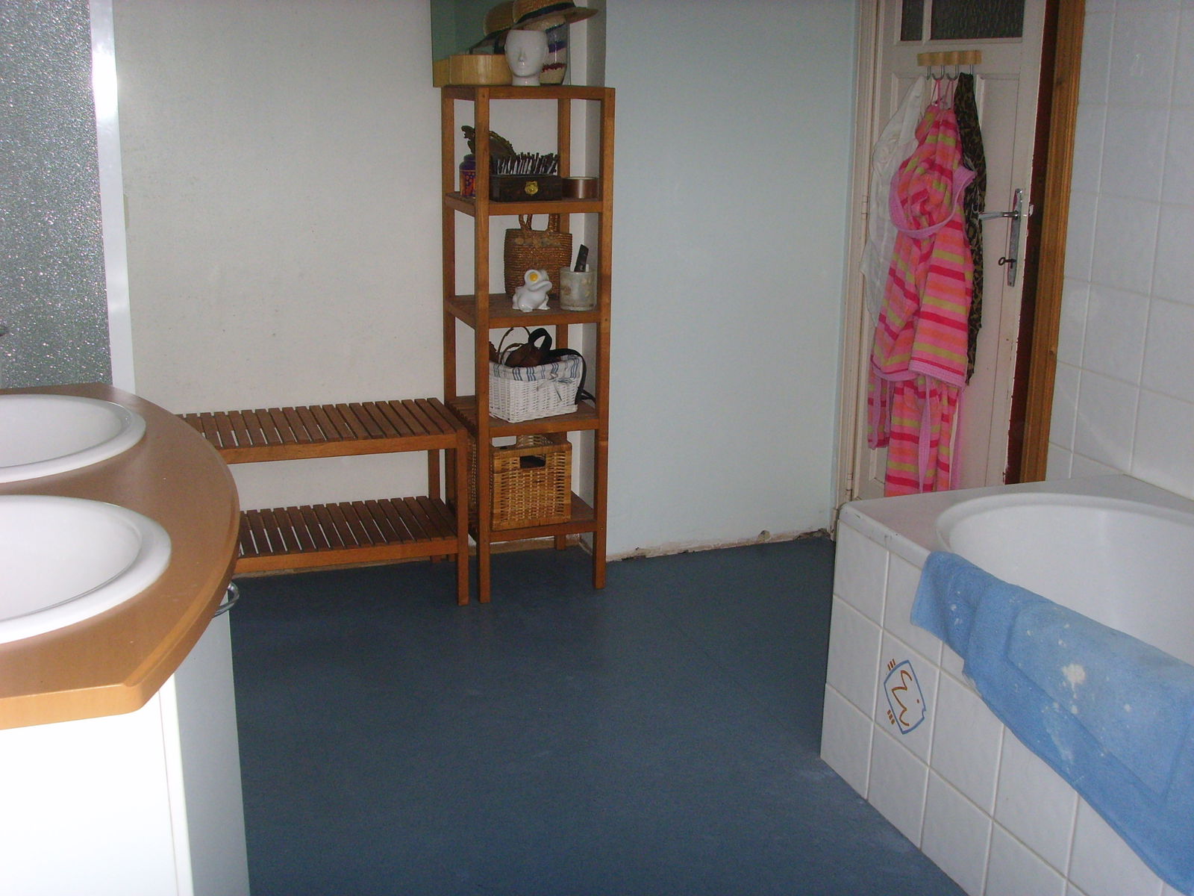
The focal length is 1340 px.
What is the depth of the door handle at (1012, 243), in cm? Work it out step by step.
Endpoints: (983, 211), (1016, 285)
Real span ~ 20.2 cm
Apparent span = sqrt((1016 - 983)**2 + (285 - 211)**2) = 81 px
Depth = focal length * real span / apparent span = 1340 * 20.2 / 81 = 334.2 cm
